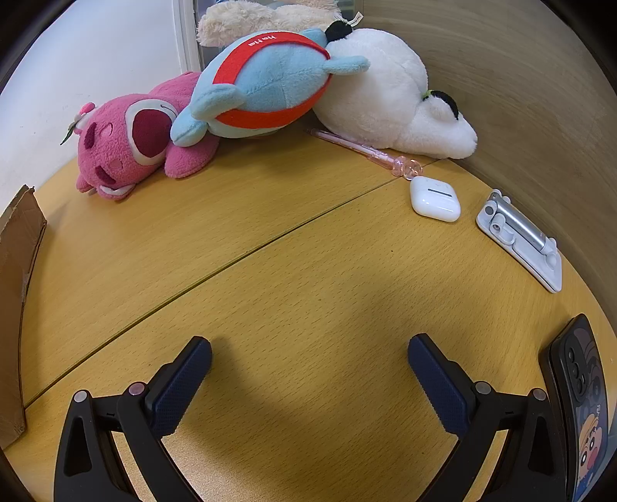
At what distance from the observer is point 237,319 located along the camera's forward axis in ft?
0.435

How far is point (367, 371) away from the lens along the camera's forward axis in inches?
4.47

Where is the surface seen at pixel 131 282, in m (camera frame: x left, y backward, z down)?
(0.138, -0.147, 0.011)

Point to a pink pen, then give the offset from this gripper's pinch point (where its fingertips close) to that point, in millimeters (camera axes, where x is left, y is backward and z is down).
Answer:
[362,149], offset (-59, -106, -169)

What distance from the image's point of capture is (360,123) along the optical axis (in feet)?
0.757

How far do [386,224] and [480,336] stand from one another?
0.108 meters

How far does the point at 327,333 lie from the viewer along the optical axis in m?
0.127

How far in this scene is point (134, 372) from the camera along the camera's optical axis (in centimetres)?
10.7

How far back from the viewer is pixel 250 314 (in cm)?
13.4

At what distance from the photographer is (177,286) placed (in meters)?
0.145

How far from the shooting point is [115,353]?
0.113 metres

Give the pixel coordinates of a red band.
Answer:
[277, 119]

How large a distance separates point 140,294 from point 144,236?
65 millimetres

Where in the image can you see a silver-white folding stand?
[518,237]

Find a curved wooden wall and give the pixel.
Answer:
[521, 97]

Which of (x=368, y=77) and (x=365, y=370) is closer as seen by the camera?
(x=365, y=370)

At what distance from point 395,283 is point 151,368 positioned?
6.38 inches

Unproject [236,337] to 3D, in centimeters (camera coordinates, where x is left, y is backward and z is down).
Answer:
(4.0, -12.6, 3.9)

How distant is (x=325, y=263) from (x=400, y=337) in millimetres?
67

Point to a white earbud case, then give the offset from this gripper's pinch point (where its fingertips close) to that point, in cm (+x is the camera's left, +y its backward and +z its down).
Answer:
(434, 199), offset (-10.1, -3.8, -9.3)

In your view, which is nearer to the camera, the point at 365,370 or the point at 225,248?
the point at 365,370

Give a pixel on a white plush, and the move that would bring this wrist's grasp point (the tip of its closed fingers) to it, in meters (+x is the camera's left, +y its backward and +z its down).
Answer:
(393, 104), offset (-0.090, -0.070, -0.213)

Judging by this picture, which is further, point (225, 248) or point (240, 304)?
point (225, 248)
